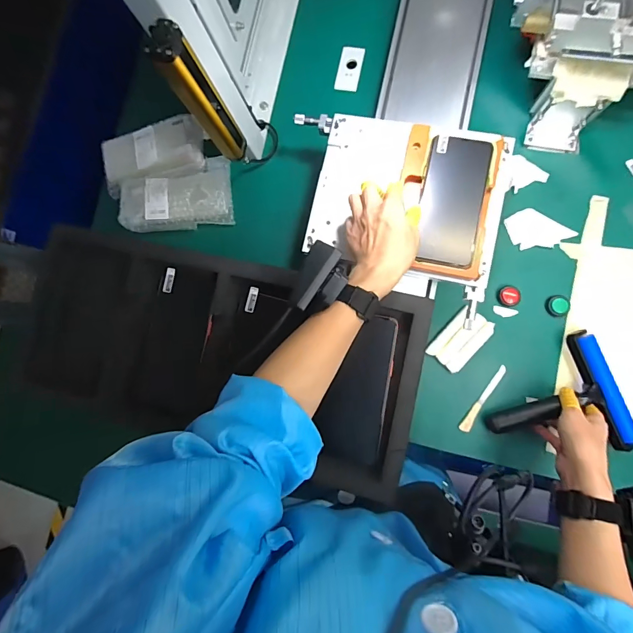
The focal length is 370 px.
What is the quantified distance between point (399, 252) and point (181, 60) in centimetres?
27.2

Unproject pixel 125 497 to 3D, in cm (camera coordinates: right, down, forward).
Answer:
(-10.3, 9.7, 20.8)

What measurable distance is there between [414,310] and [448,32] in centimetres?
40.8

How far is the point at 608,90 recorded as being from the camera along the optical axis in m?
0.46

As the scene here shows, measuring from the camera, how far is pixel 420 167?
0.46 metres

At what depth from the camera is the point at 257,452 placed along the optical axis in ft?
0.87

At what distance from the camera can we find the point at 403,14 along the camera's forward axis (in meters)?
0.52

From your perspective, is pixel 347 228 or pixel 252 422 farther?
pixel 347 228

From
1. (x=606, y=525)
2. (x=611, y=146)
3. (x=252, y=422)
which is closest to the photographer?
(x=252, y=422)

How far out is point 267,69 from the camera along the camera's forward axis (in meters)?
0.62

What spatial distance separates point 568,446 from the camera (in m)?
0.44

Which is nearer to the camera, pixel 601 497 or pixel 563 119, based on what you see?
pixel 601 497

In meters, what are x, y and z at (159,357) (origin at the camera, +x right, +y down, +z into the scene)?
(-0.190, 0.048, 0.455)

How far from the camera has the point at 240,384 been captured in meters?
0.30

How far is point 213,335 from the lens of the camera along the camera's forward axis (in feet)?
1.49

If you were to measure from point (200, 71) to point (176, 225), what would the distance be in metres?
0.28

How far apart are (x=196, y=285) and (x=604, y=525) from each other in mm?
508

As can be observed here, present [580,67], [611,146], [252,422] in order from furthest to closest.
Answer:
[611,146]
[580,67]
[252,422]

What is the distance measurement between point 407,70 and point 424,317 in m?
0.37

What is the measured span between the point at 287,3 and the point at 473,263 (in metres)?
0.56

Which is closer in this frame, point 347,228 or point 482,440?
point 347,228

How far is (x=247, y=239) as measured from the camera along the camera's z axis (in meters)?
0.61

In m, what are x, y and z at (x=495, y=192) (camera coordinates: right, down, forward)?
(0.223, -0.156, 0.458)
